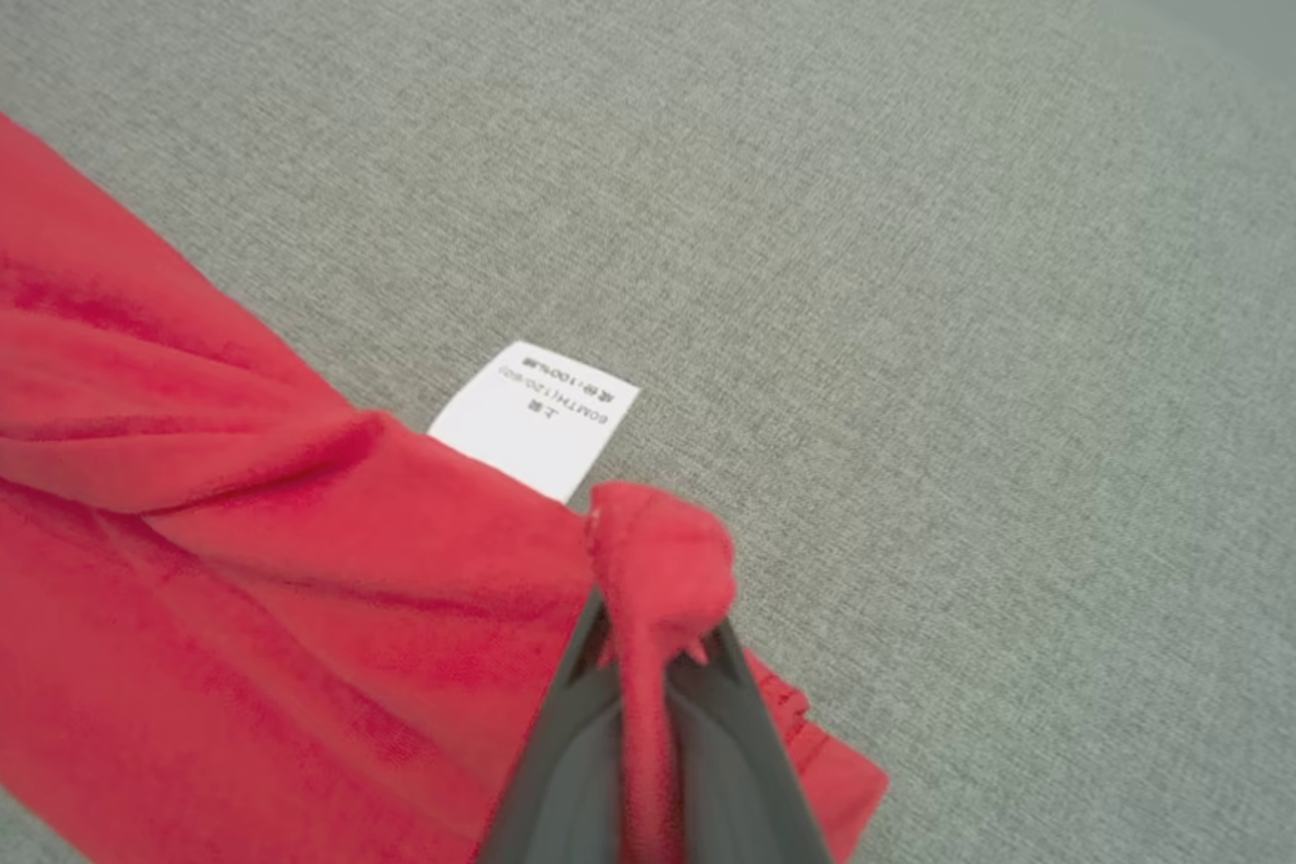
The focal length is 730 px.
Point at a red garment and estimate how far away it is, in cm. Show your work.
Location: (207, 601)
Opposite edges: (13, 792), (285, 348)
Size in the image = √((285 − 13)² + (792 − 348)²) = 521 px
Actual size ≈ 10.9 cm
Distance from the camera = focal length × actual size ÷ size in the image = 730 × 10.9 ÷ 521 = 15.3 cm
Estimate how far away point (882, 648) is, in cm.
16.4
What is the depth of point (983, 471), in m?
0.18
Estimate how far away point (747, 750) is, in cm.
6.9
